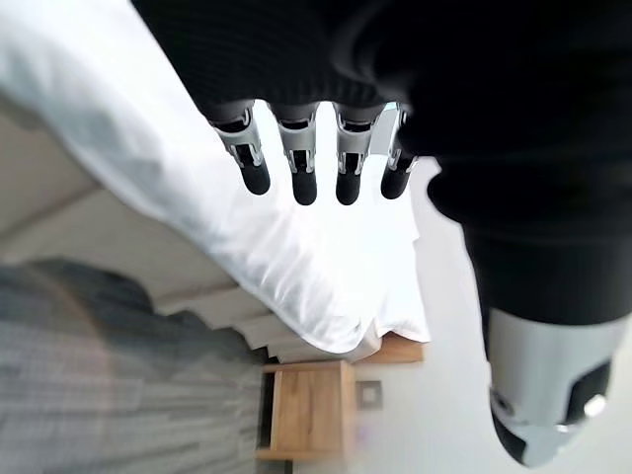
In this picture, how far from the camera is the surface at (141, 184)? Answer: 31.9 centimetres
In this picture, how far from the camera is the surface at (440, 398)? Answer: 144.2 centimetres
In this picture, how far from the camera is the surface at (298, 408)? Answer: 130.0 centimetres
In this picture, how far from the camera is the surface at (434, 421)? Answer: 141.4 centimetres
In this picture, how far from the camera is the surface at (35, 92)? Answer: 23.5 centimetres
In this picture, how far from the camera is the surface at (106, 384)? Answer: 70.5 centimetres
